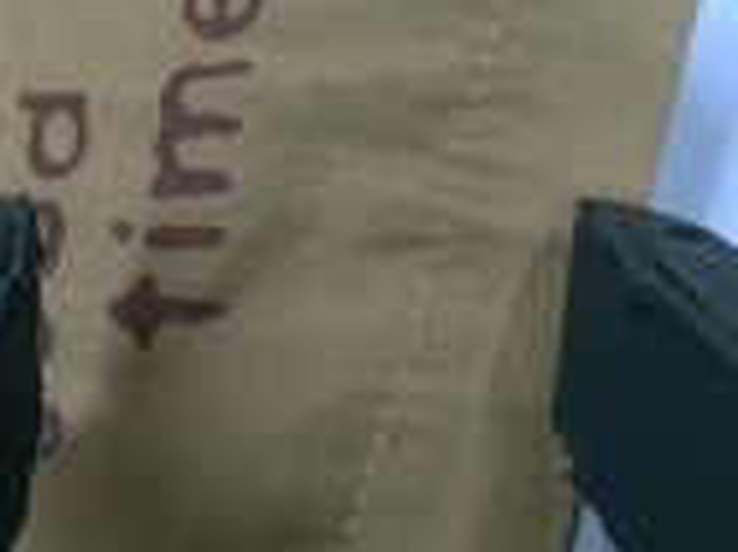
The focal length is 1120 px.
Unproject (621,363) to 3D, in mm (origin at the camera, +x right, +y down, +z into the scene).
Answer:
(20, 7, 93)

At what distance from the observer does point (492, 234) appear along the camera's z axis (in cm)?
11.3

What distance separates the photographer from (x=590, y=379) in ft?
0.322

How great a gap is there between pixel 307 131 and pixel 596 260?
35 millimetres

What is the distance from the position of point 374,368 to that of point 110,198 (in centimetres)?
3.4

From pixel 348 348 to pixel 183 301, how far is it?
1.8 cm

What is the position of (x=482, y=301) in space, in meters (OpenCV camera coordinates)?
(0.011, 0.003, 0.112)

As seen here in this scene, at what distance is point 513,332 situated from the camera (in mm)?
111

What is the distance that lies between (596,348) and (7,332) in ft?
0.159

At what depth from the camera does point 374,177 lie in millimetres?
116

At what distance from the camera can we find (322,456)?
0.349 feet

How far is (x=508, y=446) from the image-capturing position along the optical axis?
0.107m

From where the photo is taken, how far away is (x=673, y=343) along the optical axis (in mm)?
85

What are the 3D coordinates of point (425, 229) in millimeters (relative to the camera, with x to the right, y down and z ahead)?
(5, -5, 114)

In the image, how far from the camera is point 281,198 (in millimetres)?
116

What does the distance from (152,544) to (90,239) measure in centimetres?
3.3

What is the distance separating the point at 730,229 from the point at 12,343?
0.071 meters

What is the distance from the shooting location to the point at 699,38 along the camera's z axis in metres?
0.121
